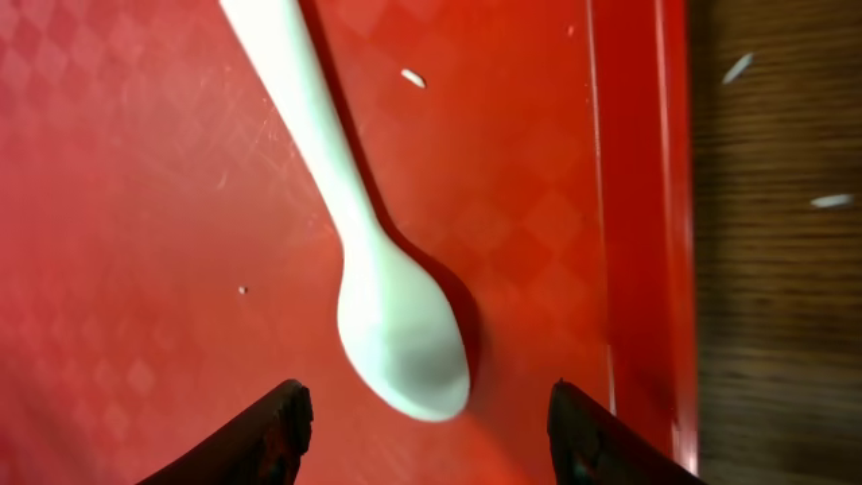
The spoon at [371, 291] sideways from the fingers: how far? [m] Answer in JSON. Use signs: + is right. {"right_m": -0.015}
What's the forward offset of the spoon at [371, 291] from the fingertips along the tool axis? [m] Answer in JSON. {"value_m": 0.031}
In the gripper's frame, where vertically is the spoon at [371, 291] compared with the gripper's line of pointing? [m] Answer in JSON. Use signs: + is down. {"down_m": -0.009}
